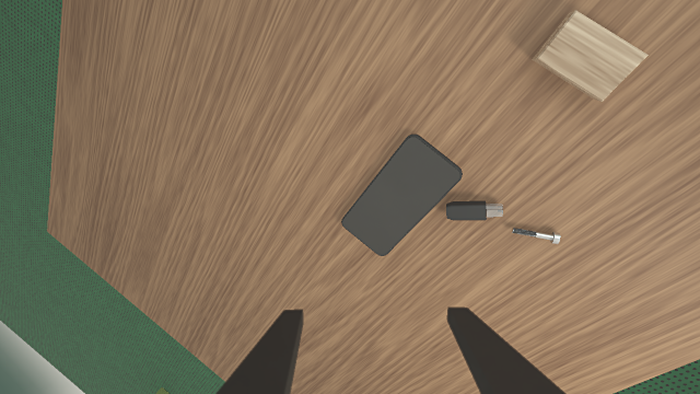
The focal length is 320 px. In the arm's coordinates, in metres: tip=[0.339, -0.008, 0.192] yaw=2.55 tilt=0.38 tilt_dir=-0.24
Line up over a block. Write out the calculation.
Block: at (588, 56)
Spot straight below the gripper: (439, 149)
Offset right in the image ≈ 0.102 m
Offset up in the image ≈ 0.084 m
Image right, in the arm's axes = (cos(yaw), sin(yaw)) = (cos(2.55), sin(2.55)) = (-0.830, 0.558)
Image up, in the arm's axes = (-sin(yaw), cos(yaw)) = (-0.558, -0.830)
Move = offset right × image right + offset up × image up = 0.102 × (-0.830, 0.558) + 0.084 × (-0.558, -0.830) = (-0.132, -0.013) m
Goal = tip + move = (0.339, -0.008) + (-0.132, -0.013) = (0.207, -0.021) m
Distance to move = √((-0.132)² + (-0.013)²) = 0.133 m
Lined up before the move (within 0.02 m)? 0.133 ≥ 0.02, so no
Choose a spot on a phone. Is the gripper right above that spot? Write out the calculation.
Phone: at (401, 195)
Spot straight below the gripper: (439, 149)
Offset right in the image ≈ -0.033 m
Offset up in the image ≈ -0.053 m
Image right, in the arm's axes = (cos(yaw), sin(yaw)) = (cos(2.55), sin(2.55)) = (-0.830, 0.558)
Image up, in the arm's axes = (-sin(yaw), cos(yaw)) = (-0.558, -0.830)
Move = offset right × image right + offset up × image up = -0.033 × (-0.830, 0.558) + (-0.053) × (-0.558, -0.830) = (0.057, 0.026) m
Goal = tip + move = (0.339, -0.008) + (0.057, 0.026) = (0.396, 0.018) m
Distance to move = √(0.057² + 0.026²) = 0.063 m
Lined up (within 0.02 m)? 0.063 ≥ 0.02, so no
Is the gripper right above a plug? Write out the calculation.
Plug: at (473, 210)
Spot straight below the gripper: (439, 149)
Offset right in the image ≈ 0.040 m
Offset up in the image ≈ -0.056 m
Image right, in the arm's axes = (cos(yaw), sin(yaw)) = (cos(2.55), sin(2.55)) = (-0.830, 0.558)
Image up, in the arm's axes = (-sin(yaw), cos(yaw)) = (-0.558, -0.830)
Move = offset right × image right + offset up × image up = 0.040 × (-0.830, 0.558) + (-0.056) × (-0.558, -0.830) = (-0.002, 0.069) m
Goal = tip + move = (0.339, -0.008) + (-0.002, 0.069) = (0.337, 0.061) m
Distance to move = √((-0.002)² + 0.069²) = 0.069 m
Lined up (within 0.02 m)? 0.069 ≥ 0.02, so no
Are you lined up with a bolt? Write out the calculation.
Bolt: at (552, 236)
Spot straight below the gripper: (439, 149)
Offset right in the image ≈ 0.116 m
Offset up in the image ≈ -0.076 m
Image right, in the arm's axes = (cos(yaw), sin(yaw)) = (cos(2.55), sin(2.55)) = (-0.830, 0.558)
Image up, in the arm's axes = (-sin(yaw), cos(yaw)) = (-0.558, -0.830)
Move = offset right × image right + offset up × image up = 0.116 × (-0.830, 0.558) + (-0.076) × (-0.558, -0.830) = (-0.054, 0.128) m
Goal = tip + move = (0.339, -0.008) + (-0.054, 0.128) = (0.285, 0.120) m
Distance to move = √((-0.054)² + 0.128²) = 0.139 m
Lined up (within 0.02 m)? 0.139 ≥ 0.02, so no
